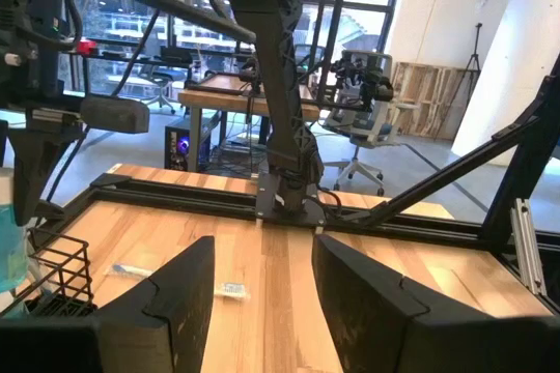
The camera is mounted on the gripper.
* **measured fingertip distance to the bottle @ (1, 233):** 0.211 m
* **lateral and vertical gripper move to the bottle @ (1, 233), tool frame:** left: 0.173 m; down: 0.052 m
